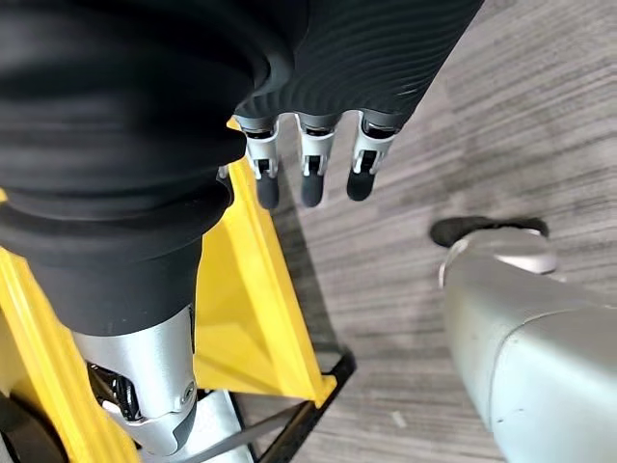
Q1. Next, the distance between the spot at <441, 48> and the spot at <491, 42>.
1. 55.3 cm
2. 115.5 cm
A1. 1

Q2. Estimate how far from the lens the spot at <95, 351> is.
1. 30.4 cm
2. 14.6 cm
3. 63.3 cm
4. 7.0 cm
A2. 4

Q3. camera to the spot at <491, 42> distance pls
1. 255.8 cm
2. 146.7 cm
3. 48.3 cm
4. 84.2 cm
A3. 3

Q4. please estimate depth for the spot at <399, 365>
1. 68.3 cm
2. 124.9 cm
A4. 1

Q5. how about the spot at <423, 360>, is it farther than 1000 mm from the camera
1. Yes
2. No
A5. 2

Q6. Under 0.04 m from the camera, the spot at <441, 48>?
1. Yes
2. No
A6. 2

